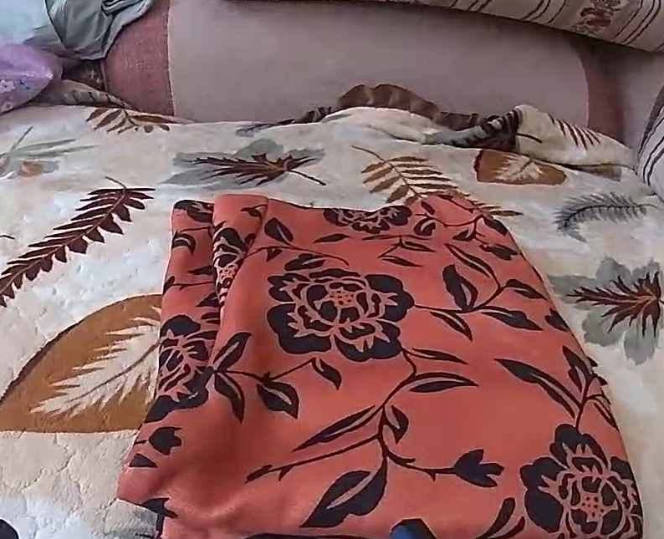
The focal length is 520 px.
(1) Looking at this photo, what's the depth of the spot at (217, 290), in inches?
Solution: Roughly 10 inches.
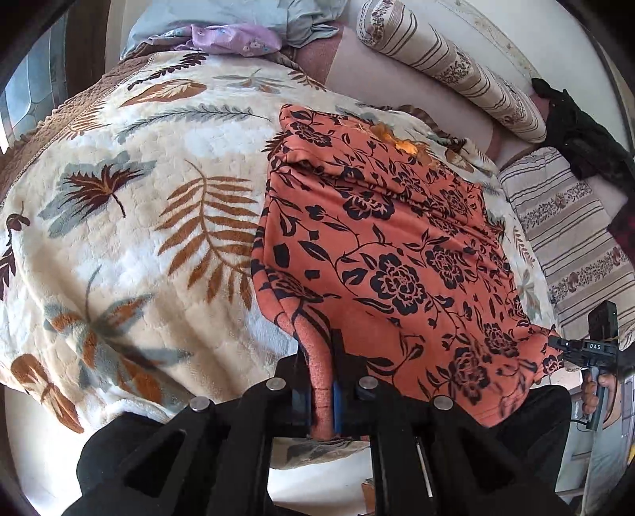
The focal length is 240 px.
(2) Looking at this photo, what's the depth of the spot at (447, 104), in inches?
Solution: Roughly 21 inches.
